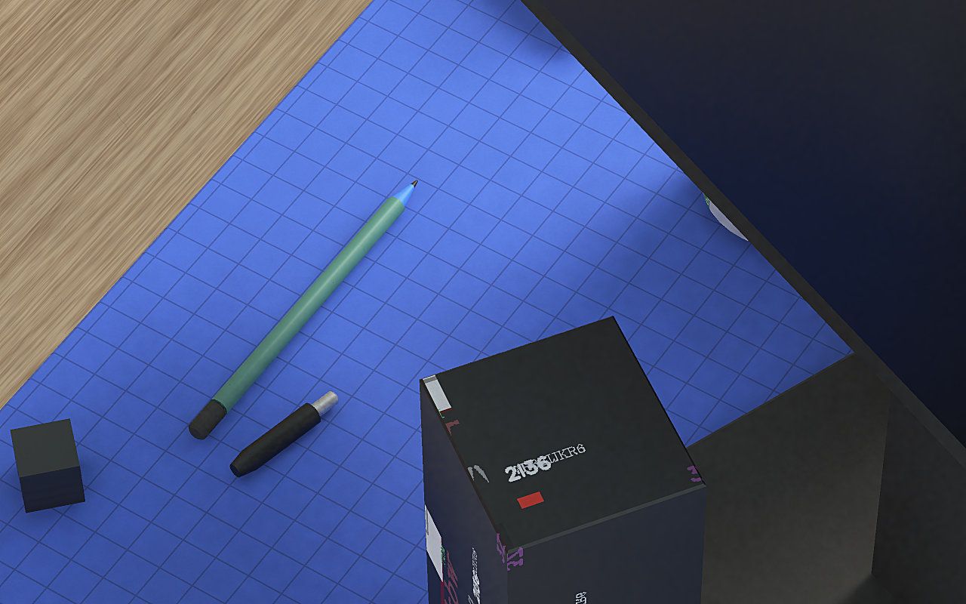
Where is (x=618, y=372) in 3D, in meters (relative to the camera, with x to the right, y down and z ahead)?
(0.042, 0.022, 1.239)

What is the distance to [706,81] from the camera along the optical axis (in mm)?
1317

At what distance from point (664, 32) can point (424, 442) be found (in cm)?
16.7

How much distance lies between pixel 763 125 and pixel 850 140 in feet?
0.18

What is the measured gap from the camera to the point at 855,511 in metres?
1.43

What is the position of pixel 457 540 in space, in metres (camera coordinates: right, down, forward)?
(-0.008, 0.074, 1.259)

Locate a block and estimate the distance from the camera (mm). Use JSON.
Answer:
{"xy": [47, 465], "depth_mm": 1431}

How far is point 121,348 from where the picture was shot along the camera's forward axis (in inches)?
58.73

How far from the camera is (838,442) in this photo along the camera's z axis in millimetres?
1448

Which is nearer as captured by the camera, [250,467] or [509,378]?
[509,378]

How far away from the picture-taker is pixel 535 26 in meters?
1.59

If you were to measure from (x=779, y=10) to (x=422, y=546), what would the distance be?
0.921 ft

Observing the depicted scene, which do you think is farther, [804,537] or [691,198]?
[691,198]

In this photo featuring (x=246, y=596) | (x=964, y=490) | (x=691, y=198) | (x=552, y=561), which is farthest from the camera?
(x=691, y=198)

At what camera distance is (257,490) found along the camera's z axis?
4.758ft

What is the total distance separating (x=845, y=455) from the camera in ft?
4.74

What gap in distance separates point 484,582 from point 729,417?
249 millimetres

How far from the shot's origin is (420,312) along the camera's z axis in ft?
4.92
